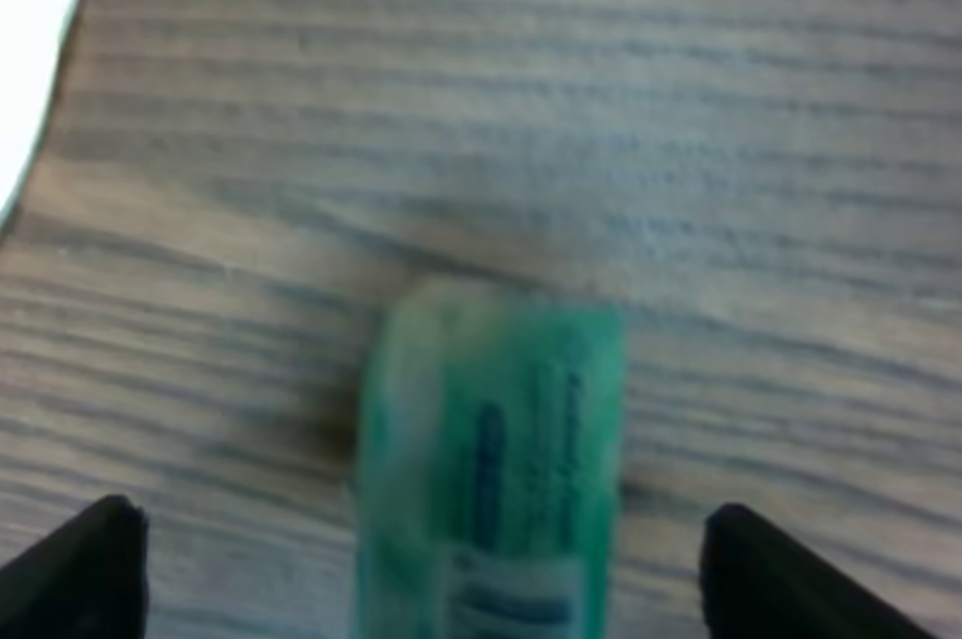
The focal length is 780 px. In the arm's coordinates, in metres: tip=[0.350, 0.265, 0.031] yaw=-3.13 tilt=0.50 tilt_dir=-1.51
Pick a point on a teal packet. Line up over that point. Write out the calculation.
Teal packet: at (491, 399)
Spot straight below the gripper: (443, 541)
Gap right in the picture ~ 0.005 m
Gap up in the picture ~ 0.020 m
Picture right, in the arm's axes = (cos(yaw), sin(yaw)) = (cos(-3.13), sin(-3.13)) = (-1.000, -0.012)
Picture up, in the arm's axes = (-sin(yaw), cos(yaw)) = (0.012, -1.000)
Move = gap right * picture right + gap up * picture up = 0.005 * (-1.000, -0.012) + 0.020 * (0.012, -1.000) = (-0.005, -0.020) m
Goal = tip + move = (0.350, 0.265) + (-0.005, -0.020) = (0.345, 0.245) m
Distance to move = sqrt((-0.005)**2 + (-0.020)**2) = 0.021 m
Already lined up (within 0.02 m)? 0.021 >= 0.02, so no
